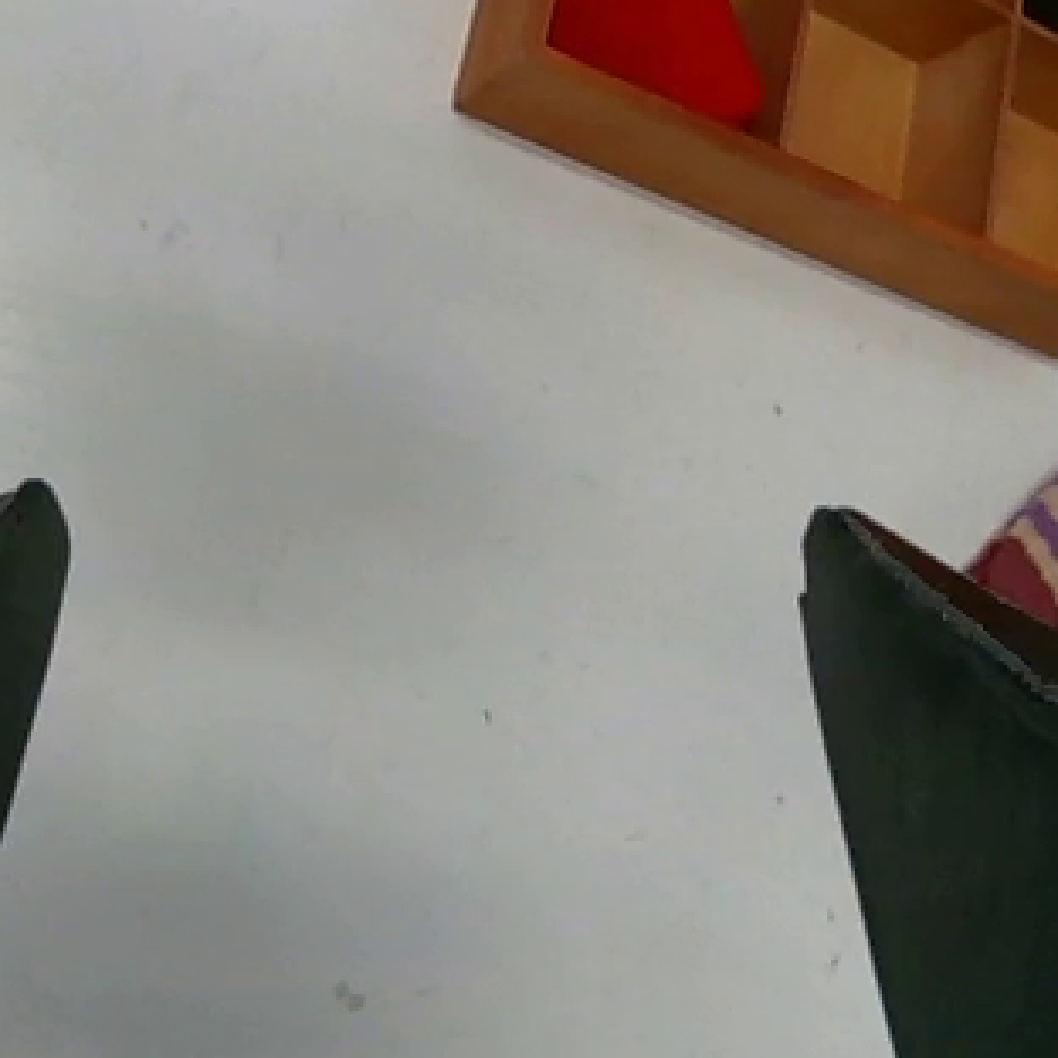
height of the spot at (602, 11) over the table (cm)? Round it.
3
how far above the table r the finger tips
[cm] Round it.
23
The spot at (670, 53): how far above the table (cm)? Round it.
4
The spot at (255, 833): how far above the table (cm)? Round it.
0
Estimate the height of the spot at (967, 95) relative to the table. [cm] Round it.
3
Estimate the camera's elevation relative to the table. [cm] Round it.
37
